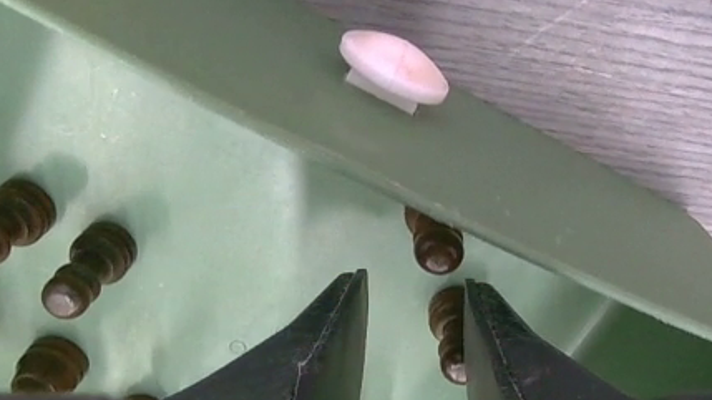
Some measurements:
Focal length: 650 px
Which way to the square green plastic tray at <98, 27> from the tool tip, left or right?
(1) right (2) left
(2)
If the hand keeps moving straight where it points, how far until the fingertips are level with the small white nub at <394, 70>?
0.8 cm
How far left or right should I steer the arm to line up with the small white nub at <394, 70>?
left 0.2 cm
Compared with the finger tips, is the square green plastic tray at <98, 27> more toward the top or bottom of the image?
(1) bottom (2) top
(2)
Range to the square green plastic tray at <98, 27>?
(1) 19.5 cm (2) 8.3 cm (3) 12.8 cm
(2)
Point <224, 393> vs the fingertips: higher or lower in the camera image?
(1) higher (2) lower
(2)
